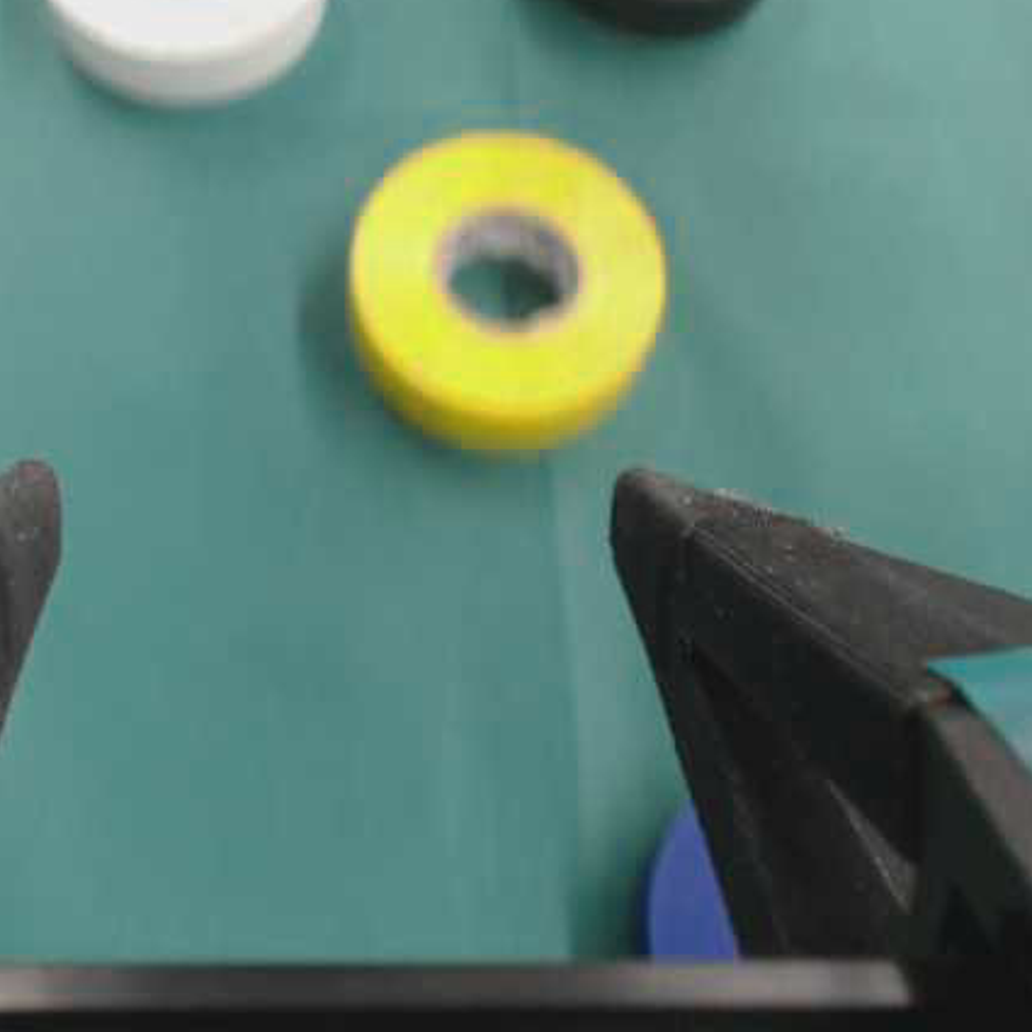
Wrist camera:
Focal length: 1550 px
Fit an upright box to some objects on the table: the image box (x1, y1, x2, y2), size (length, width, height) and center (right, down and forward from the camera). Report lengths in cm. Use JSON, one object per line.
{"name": "yellow tape roll", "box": [350, 134, 668, 454], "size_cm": [7.7, 7.2, 1.9], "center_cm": [-0.4, -5.3, 36.9]}

